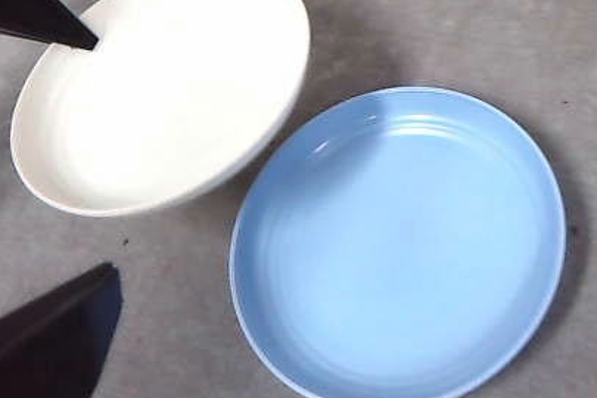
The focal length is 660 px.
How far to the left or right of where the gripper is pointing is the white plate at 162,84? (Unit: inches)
Around 5.3 inches to the left.

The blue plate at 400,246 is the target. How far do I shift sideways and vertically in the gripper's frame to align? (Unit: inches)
Shift 0.8 inches to the right and 5.5 inches down.

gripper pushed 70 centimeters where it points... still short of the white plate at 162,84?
No.

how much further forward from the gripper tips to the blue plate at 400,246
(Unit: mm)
238 millimeters in the pointing direction.

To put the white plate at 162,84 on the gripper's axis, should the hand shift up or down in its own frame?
You'd move down.

